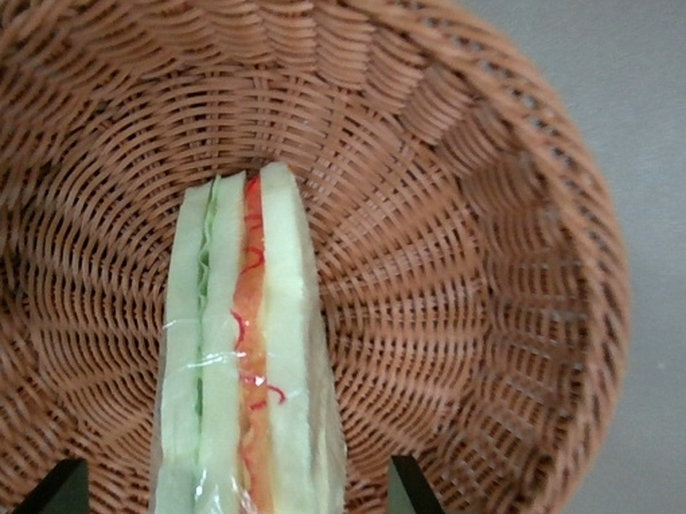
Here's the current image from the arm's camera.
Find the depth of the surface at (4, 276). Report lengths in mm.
224
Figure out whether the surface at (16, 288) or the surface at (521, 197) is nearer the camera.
surface at (521, 197)
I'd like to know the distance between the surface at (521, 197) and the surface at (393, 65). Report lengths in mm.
66
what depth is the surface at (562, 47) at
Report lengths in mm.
212
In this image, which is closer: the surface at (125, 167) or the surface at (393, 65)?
surface at (393, 65)
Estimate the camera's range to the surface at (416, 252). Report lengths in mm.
217
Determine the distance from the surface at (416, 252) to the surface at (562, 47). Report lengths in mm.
100
